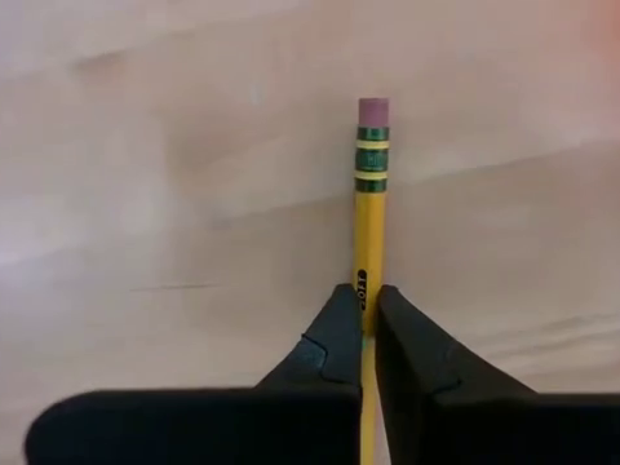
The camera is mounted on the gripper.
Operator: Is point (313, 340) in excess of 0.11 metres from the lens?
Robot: No.
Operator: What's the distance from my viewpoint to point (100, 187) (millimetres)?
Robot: Roughly 110 millimetres from the viewpoint.
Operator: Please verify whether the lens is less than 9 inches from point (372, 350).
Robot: Yes.
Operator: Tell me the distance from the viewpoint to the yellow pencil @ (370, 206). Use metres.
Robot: 0.099 metres from the camera.
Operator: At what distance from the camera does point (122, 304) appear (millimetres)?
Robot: Its depth is about 119 millimetres.
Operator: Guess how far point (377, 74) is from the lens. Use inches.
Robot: I'd say 3.8 inches.
